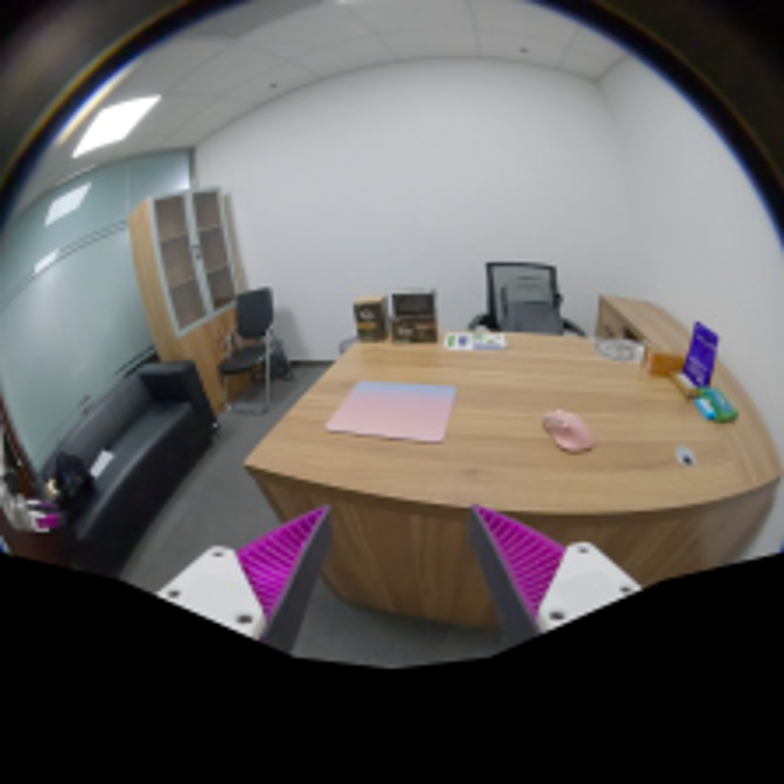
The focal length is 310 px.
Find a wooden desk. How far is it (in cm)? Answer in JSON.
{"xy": [456, 460], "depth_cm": 53.3}
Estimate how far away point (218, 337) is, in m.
2.17
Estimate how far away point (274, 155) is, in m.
1.76
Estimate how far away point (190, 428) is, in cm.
160.0
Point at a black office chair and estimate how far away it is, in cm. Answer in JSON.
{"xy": [523, 299], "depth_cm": 146.0}
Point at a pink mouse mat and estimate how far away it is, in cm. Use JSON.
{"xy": [393, 414], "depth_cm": 67.7}
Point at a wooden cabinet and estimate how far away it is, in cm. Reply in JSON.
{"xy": [194, 264], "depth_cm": 182.4}
